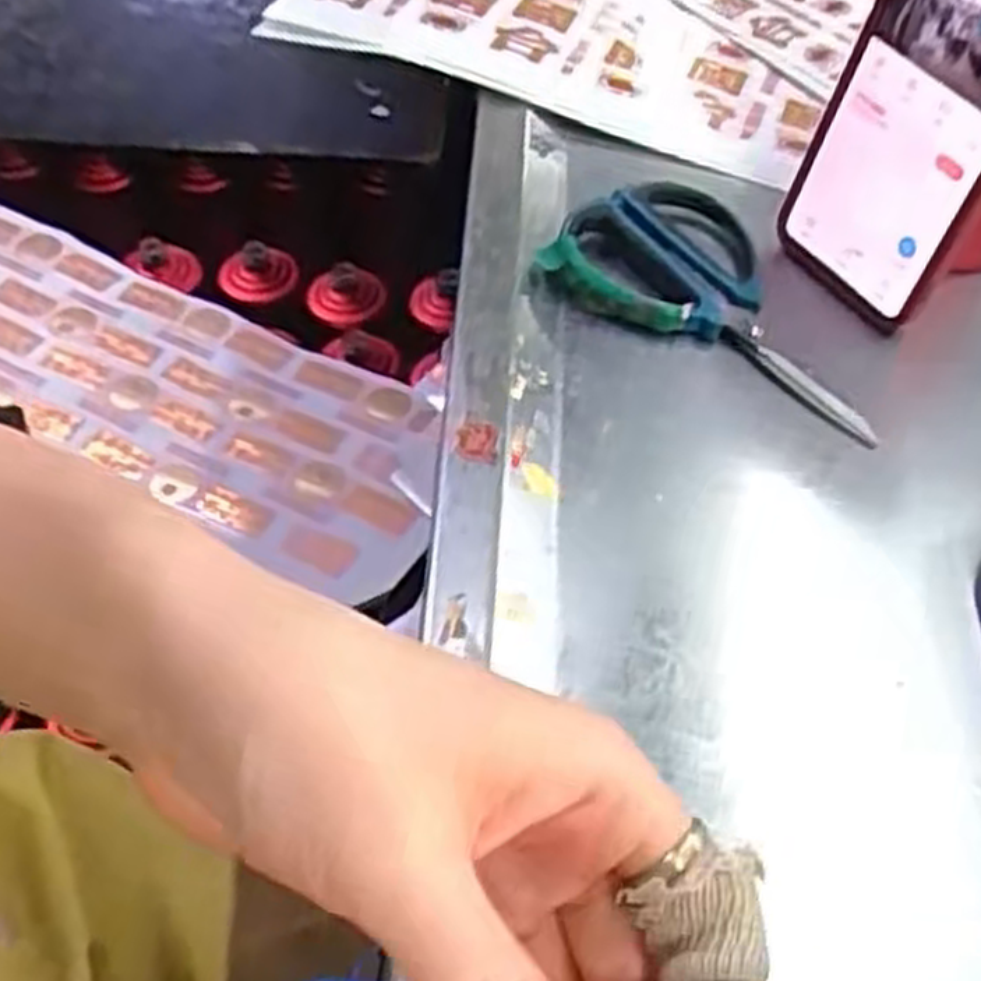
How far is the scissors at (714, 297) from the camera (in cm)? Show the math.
Edge pixels: (535, 268), (875, 435)
Actual size across the view ≈ 16.5 cm
Size in pixels = √((875 − 535)² + (435 − 268)²) = 379 px
Focal length ≈ 1110 px
Distance from the camera = focal length × actual size / size in pixels = 1110 × 16.5 / 379 = 48.3 cm
